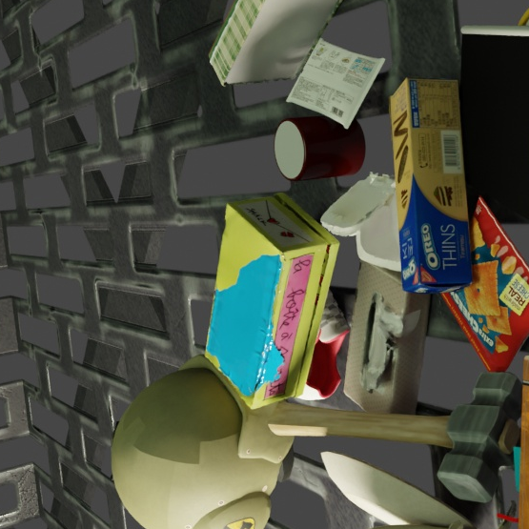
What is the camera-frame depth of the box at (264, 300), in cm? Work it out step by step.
Edge pixels: (285, 195), (254, 408)
Actual span parallel to the image plane ≈ 24.9 cm
Apparent span = √((285 − 254)² + (408 − 195)²) = 215 px
Focal length ≈ 870 px
Depth = focal length × actual span ÷ apparent span = 870 × 24.9 ÷ 215 = 100.8 cm
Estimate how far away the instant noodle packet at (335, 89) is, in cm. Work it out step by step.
Edge pixels: (350, 51), (318, 113)
Actual span parallel to the image plane ≈ 8.1 cm
Apparent span = √((350 − 318)² + (113 − 51)²) = 70 px
Depth = focal length × actual span ÷ apparent span = 870 × 8.1 ÷ 70 = 100.7 cm
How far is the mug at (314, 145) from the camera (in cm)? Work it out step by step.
Edge pixels: (274, 148), (366, 148)
Actual span parallel to the image plane ≈ 10.9 cm
Apparent span = 366 − 274 = 92 px
Depth = focal length × actual span ÷ apparent span = 870 × 10.9 ÷ 92 = 103.1 cm
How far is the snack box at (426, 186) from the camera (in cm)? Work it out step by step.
Edge pixels: (422, 78), (438, 293)
Actual span parallel to the image plane ≈ 21.0 cm
Apparent span = √((438 − 422)² + (293 − 78)²) = 216 px
Depth = focal length × actual span ÷ apparent span = 870 × 21.0 ÷ 216 = 84.6 cm
